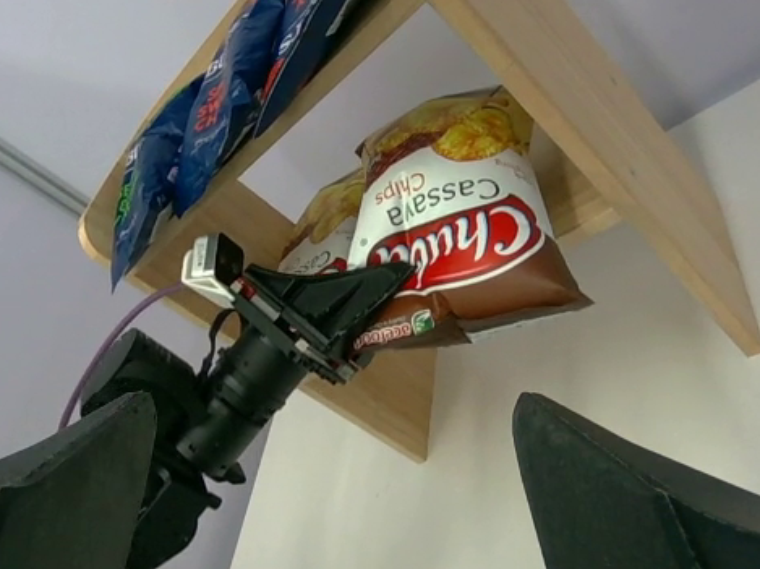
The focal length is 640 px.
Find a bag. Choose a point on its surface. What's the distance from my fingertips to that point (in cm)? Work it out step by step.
Where the fingertips would meet: at (331, 404), depth ≈ 14.9 cm
Bag: at (452, 205), depth ≈ 42.1 cm
Forward = object depth − fingertip depth = 42.1 − 14.9 = 27.2 cm
Right of the fingertips ≈ 7.8 cm
Down from the fingertips ≈ -9.7 cm
Total distance = √(forward² + right² + down²) = √(27.2² + 7.8² + (-9.7)²) = 29.9 cm
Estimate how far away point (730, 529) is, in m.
0.068
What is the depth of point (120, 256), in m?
0.544
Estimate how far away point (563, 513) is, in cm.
11.6
